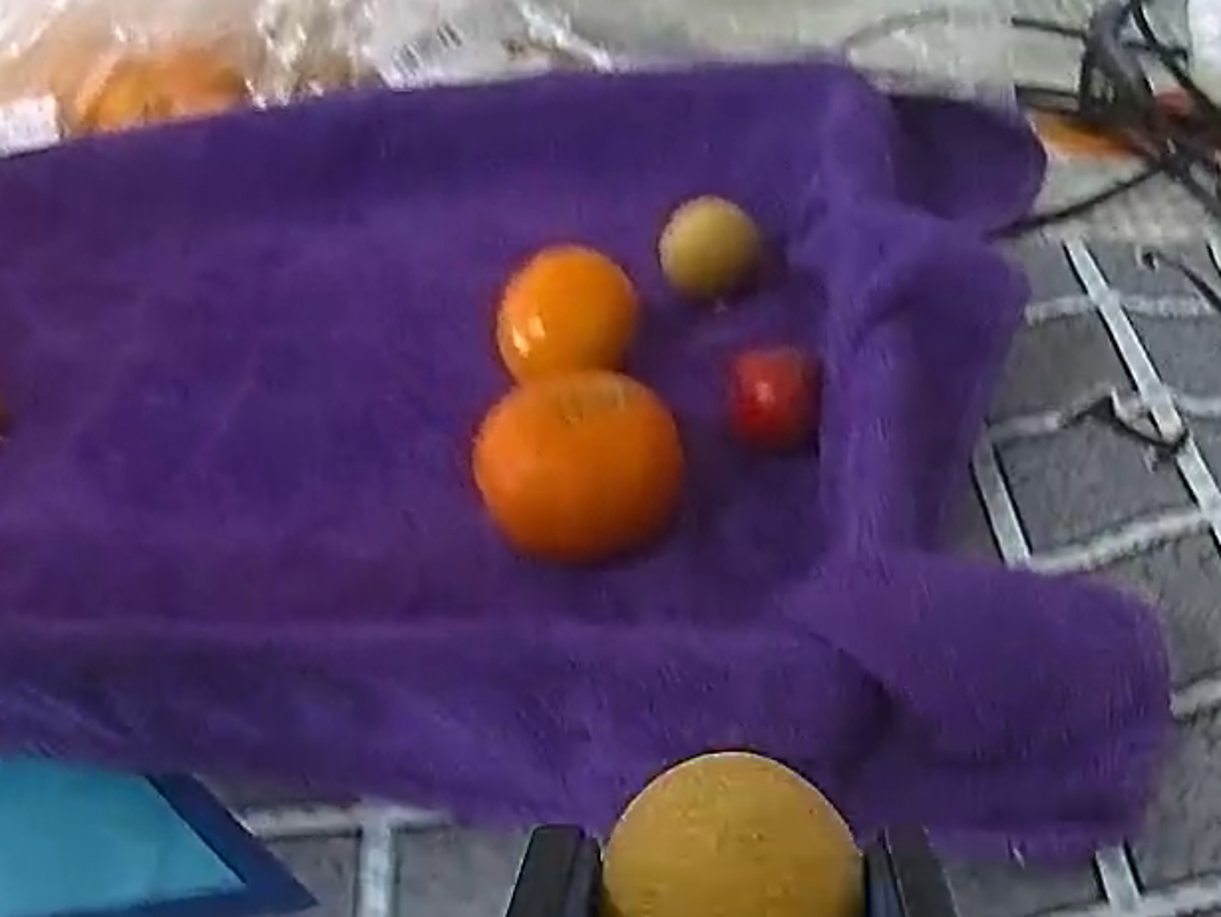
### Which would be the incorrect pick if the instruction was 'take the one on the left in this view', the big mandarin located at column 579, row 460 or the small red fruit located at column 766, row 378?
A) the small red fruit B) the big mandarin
A)

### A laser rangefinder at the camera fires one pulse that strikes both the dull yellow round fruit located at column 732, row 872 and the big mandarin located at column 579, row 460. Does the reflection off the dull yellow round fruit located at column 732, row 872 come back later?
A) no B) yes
A)

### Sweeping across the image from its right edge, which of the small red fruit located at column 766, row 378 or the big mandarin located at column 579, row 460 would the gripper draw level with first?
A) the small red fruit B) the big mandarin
A)

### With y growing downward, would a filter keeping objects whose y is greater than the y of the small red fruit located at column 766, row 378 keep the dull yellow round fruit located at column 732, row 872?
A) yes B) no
A)

